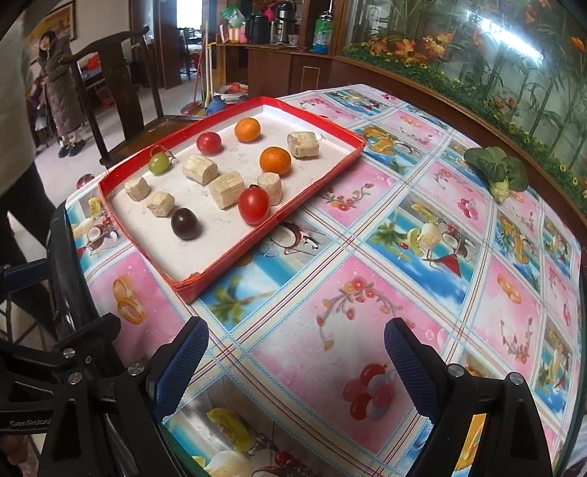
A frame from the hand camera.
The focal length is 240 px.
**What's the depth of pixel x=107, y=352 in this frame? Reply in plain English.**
In camera coordinates, pixel x=107, y=352 has a depth of 5.2 inches.

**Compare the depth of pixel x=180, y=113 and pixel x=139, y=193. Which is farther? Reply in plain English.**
Between pixel x=139, y=193 and pixel x=180, y=113, the one that lies farther from the camera is pixel x=180, y=113.

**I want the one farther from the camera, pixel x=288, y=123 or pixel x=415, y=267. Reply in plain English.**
Of pixel x=288, y=123 and pixel x=415, y=267, the camera is farther from pixel x=288, y=123.

